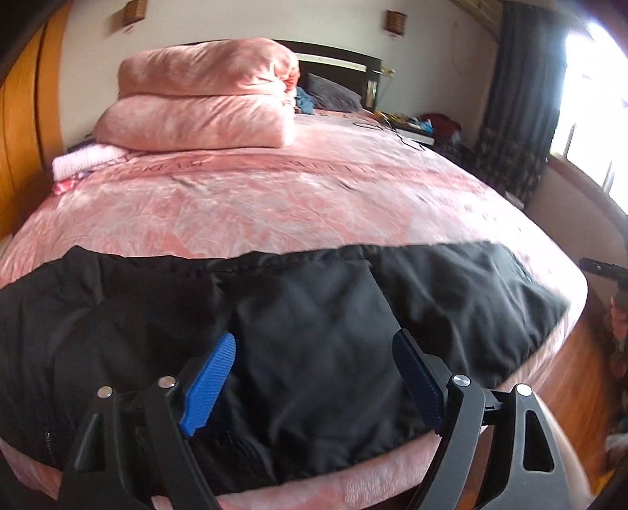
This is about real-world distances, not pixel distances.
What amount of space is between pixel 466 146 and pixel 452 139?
741 millimetres

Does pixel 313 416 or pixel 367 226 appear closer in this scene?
pixel 313 416

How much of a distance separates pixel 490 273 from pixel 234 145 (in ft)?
2.14

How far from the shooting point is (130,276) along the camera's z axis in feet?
0.60

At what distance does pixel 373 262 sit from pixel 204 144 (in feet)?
1.88

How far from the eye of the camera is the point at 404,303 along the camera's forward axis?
0.706 ft

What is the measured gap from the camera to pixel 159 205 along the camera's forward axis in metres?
0.34

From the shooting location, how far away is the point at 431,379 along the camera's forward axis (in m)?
0.07

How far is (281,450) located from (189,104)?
75.2cm

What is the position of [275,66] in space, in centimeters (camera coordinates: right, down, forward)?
(-10.8, -55.9, 49.3)

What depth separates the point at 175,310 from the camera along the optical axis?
16.7cm

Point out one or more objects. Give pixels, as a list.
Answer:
- black pants [314, 314]

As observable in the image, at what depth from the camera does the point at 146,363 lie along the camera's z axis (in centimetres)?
13.3

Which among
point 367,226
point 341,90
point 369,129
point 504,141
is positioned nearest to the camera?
point 367,226

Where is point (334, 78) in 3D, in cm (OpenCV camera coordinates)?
(16.2, -148.4, 146.5)

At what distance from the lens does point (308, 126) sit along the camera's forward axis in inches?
36.35

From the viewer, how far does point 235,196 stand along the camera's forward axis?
37.9 cm

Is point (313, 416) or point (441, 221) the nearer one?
point (313, 416)
